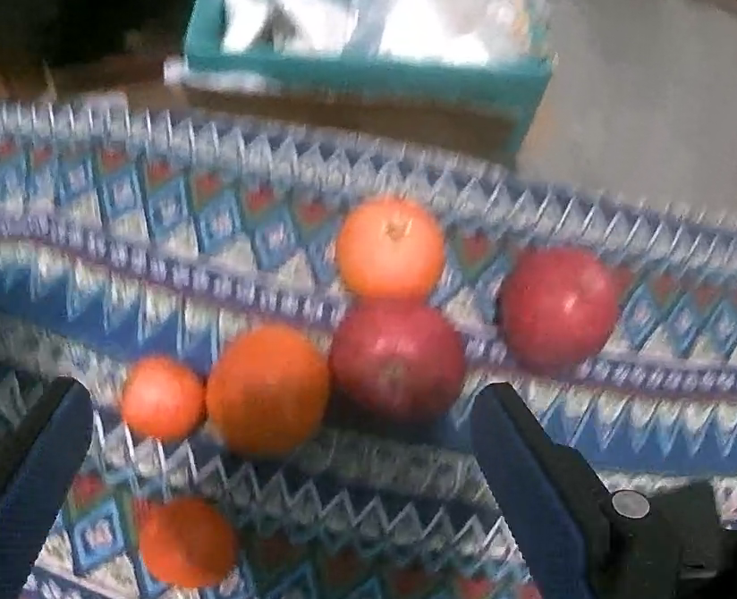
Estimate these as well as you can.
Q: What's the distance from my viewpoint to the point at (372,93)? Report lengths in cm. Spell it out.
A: forty-nine centimetres
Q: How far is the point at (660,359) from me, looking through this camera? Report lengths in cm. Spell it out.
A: thirty-four centimetres
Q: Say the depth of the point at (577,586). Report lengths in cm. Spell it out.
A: seven centimetres
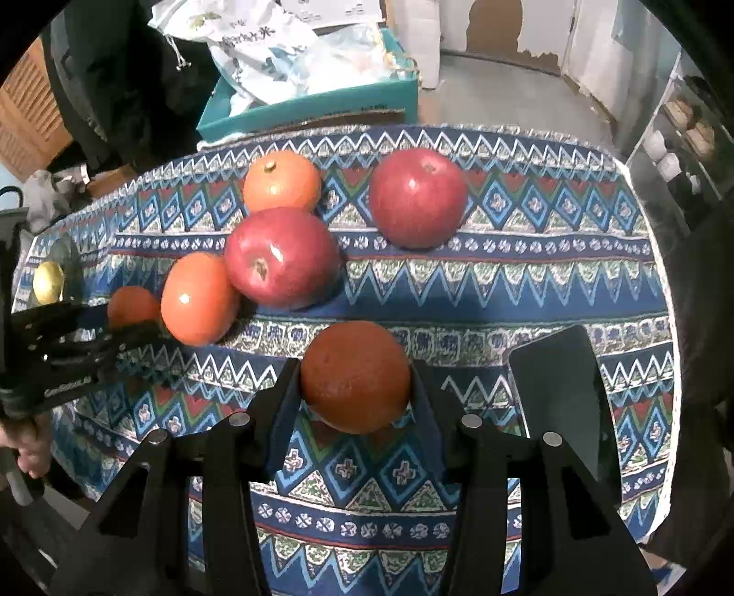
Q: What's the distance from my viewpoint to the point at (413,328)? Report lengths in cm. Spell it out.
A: nineteen centimetres
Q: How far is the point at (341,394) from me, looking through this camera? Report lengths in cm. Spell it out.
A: ten centimetres
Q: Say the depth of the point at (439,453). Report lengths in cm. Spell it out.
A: seven centimetres
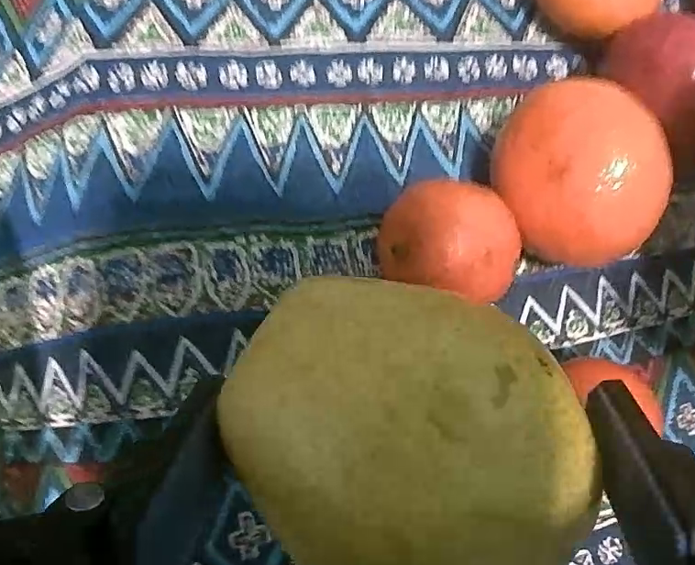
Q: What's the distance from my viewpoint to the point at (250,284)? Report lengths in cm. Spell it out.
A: nineteen centimetres
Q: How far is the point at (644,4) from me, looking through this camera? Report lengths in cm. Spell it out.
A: nineteen centimetres
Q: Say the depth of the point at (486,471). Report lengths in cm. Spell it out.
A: eight centimetres
